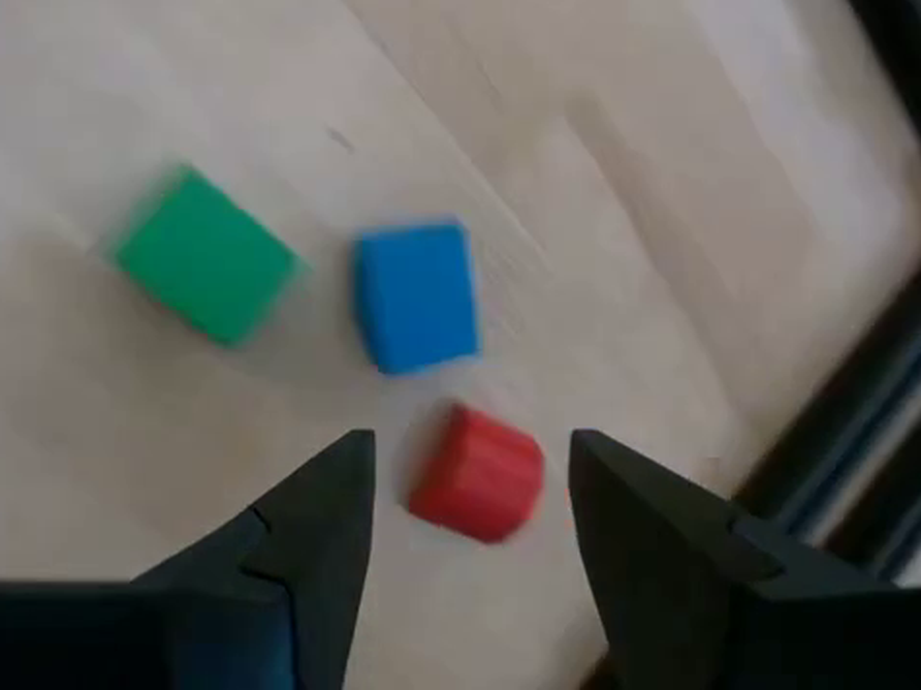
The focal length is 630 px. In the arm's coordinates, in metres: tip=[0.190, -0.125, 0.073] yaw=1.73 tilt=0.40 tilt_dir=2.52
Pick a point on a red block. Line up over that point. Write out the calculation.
Red block: pixel (479, 473)
Spot straight below the gripper: (363, 386)
Gap right in the image ≈ 0.031 m
Gap up in the image ≈ -0.024 m
Image right, in the arm's axes = (cos(yaw), sin(yaw)) = (cos(1.73), sin(1.73)) = (-0.159, 0.987)
Image up, in the arm's axes = (-sin(yaw), cos(yaw)) = (-0.987, -0.159)
Move = gap right × image right + gap up × image up = 0.031 × (-0.159, 0.987) + (-0.024) × (-0.987, -0.159) = (0.019, 0.034) m
New position = tip + move = (0.190, -0.125) + (0.019, 0.034) = (0.209, -0.091) m
Distance to move = √(0.019² + 0.034²) = 0.039 m
Lined up already (within 0.02 m)? 0.039 ≥ 0.02, so no
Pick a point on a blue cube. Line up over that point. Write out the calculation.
Blue cube: pixel (417, 295)
Spot straight below the gripper: (363, 386)
Gap right in the image ≈ 0.011 m
Gap up in the image ≈ 0.028 m
Image right, in the arm's axes = (cos(yaw), sin(yaw)) = (cos(1.73), sin(1.73)) = (-0.159, 0.987)
Image up, in the arm's axes = (-sin(yaw), cos(yaw)) = (-0.987, -0.159)
Move = gap right × image right + gap up × image up = 0.011 × (-0.159, 0.987) + 0.028 × (-0.987, -0.159) = (-0.029, 0.006) m
New position = tip + move = (0.190, -0.125) + (-0.029, 0.006) = (0.161, -0.119) m
Distance to move = √((-0.029)² + 0.006²) = 0.030 m
Lined up already (within 0.02 m)? 0.030 ≥ 0.02, so no
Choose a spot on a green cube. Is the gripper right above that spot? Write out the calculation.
Green cube: pixel (204, 254)
Spot straight below the gripper: (363, 386)
Gap right in the image ≈ -0.045 m
Gap up in the image ≈ 0.038 m
Image right, in the arm's axes = (cos(yaw), sin(yaw)) = (cos(1.73), sin(1.73)) = (-0.159, 0.987)
Image up, in the arm's axes = (-sin(yaw), cos(yaw)) = (-0.987, -0.159)
Move = gap right × image right + gap up × image up = -0.045 × (-0.159, 0.987) + 0.038 × (-0.987, -0.159) = (-0.030, -0.050) m
New position = tip + move = (0.190, -0.125) + (-0.030, -0.050) = (0.160, -0.175) m
Distance to move = √((-0.030)² + (-0.050)²) = 0.058 m
Lined up (within 0.02 m)? 0.058 ≥ 0.02, so no
